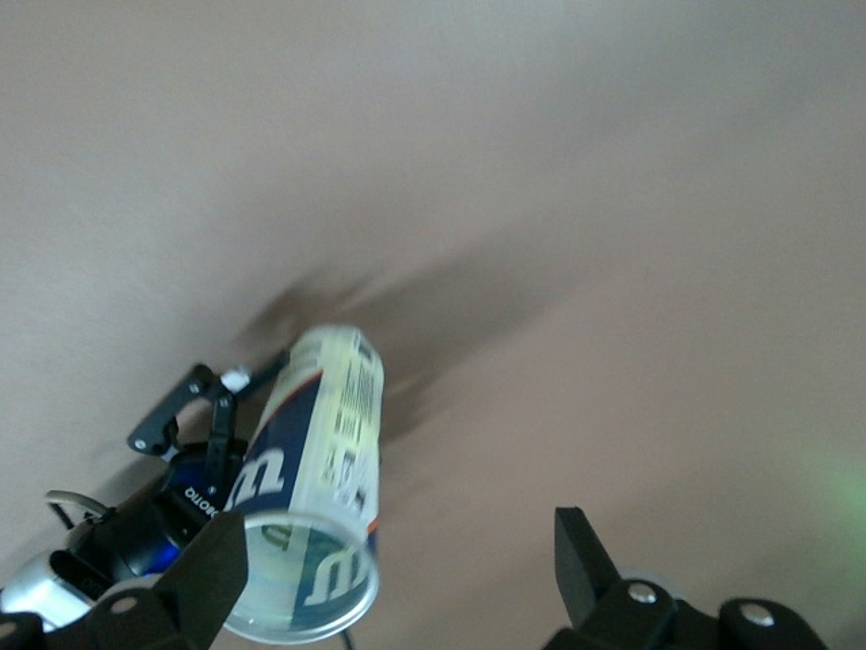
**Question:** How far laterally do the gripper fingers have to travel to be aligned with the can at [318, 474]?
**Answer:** 0.040 m to the left, approximately.

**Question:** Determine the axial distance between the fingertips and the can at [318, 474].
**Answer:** Still 0.065 m.

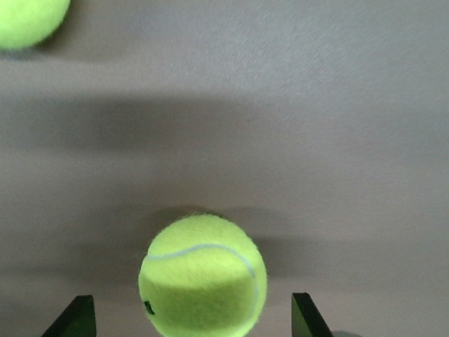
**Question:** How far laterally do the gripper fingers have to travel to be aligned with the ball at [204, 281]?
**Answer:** 0.006 m to the right, approximately.

